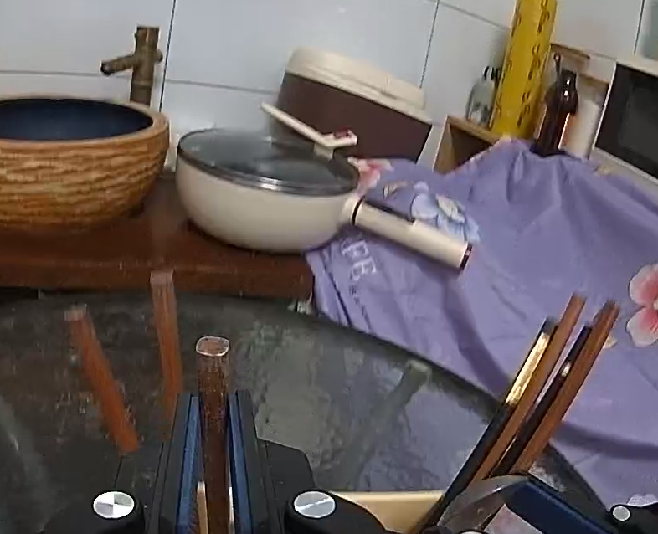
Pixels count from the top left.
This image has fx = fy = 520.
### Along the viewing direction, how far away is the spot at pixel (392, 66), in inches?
44.7 inches

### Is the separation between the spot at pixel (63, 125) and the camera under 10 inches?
No

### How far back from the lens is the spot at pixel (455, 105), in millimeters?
1245 millimeters

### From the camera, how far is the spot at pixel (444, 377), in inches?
23.2 inches

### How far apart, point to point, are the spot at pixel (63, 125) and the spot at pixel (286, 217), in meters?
0.473 meters

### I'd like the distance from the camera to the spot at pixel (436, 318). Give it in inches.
29.9 inches

